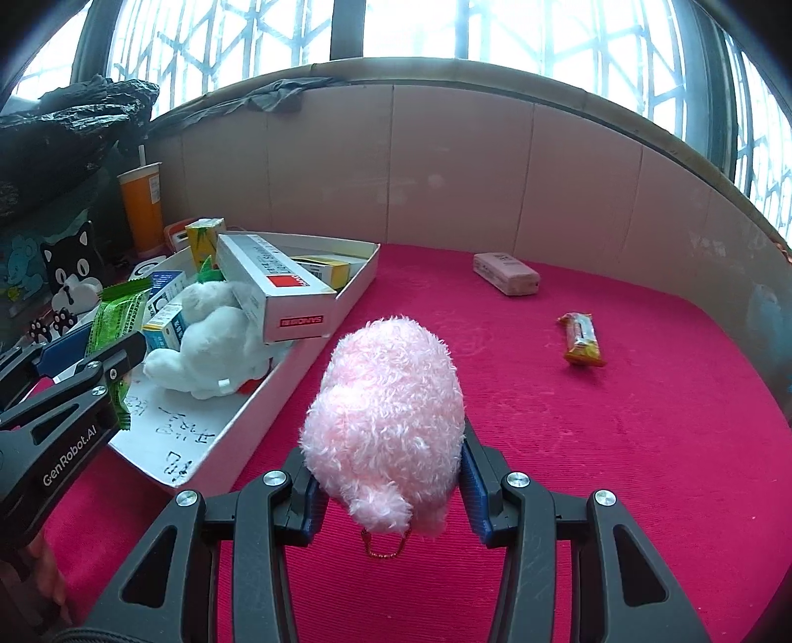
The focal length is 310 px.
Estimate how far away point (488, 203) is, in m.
0.38
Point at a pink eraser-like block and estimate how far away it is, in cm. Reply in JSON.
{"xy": [505, 272], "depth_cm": 30.9}
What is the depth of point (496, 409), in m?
0.19
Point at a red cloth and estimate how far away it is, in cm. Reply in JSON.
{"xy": [594, 445], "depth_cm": 16.3}
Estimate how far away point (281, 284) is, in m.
0.16
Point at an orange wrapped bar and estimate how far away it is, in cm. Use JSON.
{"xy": [584, 342], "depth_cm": 21.9}
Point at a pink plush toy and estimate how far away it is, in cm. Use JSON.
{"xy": [386, 416], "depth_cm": 7.4}
